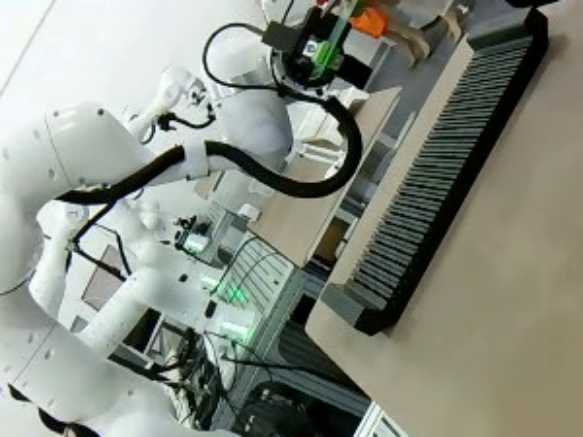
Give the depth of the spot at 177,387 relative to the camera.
97.1 in.

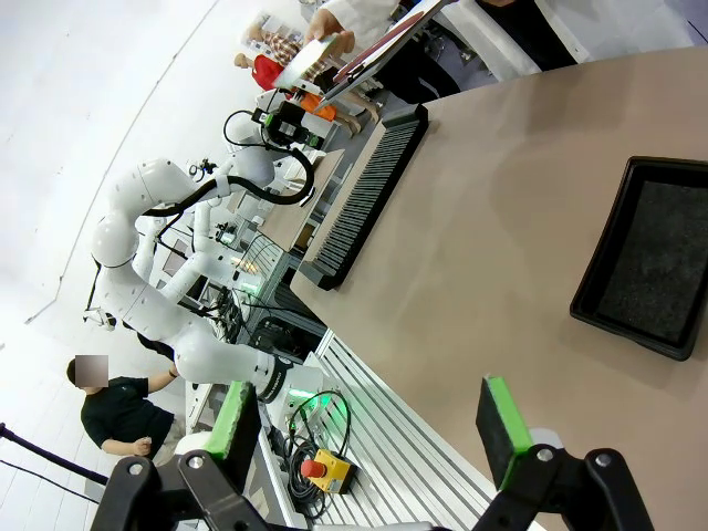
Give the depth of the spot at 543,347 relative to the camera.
15.2 in.

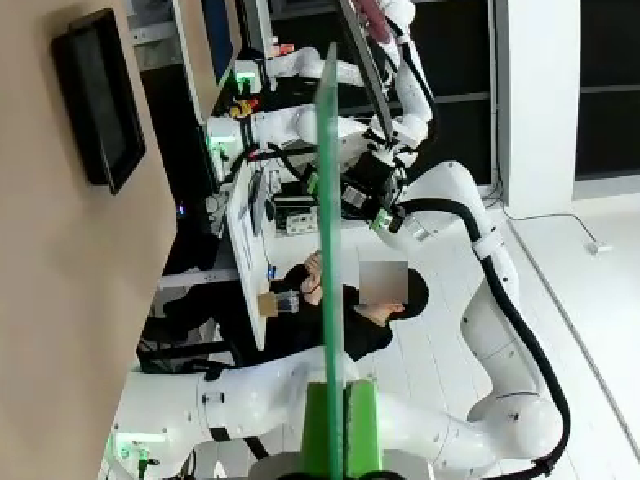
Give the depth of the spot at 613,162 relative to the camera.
197.6 in.

